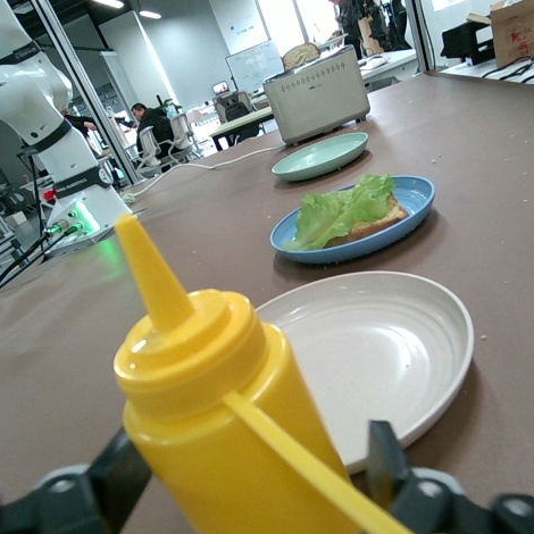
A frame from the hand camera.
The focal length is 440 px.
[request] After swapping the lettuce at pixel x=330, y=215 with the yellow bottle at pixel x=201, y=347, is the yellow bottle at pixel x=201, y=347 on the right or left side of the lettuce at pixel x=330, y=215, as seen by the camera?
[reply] Right
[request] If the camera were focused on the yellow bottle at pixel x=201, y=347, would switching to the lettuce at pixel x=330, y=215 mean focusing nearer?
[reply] No
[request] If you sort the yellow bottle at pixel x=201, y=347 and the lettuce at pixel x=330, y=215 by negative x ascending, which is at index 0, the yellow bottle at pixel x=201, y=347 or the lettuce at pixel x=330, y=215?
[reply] The lettuce
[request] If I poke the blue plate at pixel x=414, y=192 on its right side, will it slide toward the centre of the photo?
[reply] Yes
